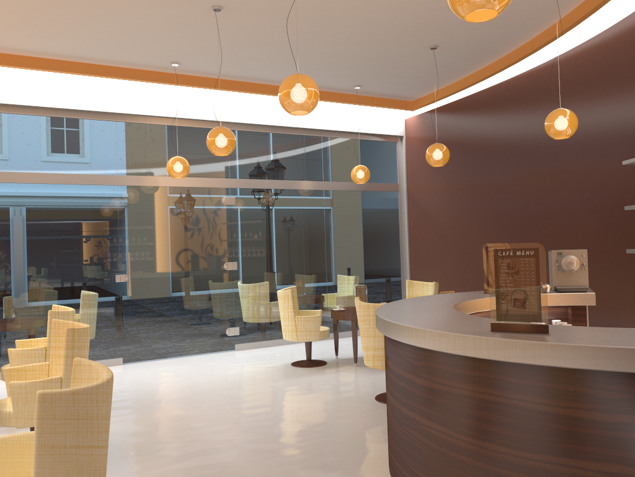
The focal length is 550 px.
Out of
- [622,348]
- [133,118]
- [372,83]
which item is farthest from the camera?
[372,83]

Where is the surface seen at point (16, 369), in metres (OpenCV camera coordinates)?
(-2.36, 1.03, 4.32)

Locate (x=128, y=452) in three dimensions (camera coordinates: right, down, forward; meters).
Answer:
(-1.46, 1.65, 4.25)

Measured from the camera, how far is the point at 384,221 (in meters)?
9.78

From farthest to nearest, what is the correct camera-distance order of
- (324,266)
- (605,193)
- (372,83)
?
(324,266) > (372,83) > (605,193)

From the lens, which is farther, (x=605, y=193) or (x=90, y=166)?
(x=90, y=166)

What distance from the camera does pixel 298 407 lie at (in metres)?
5.31

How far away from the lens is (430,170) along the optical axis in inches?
368

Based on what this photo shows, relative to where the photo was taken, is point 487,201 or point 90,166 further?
point 487,201

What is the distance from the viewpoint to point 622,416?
86.0 inches

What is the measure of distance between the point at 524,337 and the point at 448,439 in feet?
2.23

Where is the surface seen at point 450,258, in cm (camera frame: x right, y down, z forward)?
(216, 32, 894)

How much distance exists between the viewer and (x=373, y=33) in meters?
6.42

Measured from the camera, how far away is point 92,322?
24.5 feet

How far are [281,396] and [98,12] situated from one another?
14.3 ft

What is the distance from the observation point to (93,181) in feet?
24.7

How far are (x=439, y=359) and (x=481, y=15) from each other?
1646 millimetres

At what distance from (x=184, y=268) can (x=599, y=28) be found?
615 centimetres

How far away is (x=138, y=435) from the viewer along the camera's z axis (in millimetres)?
4634

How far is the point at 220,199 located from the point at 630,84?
18.1 feet

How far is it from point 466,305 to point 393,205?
19.5ft

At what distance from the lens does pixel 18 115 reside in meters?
7.15

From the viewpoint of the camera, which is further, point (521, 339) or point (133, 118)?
point (133, 118)
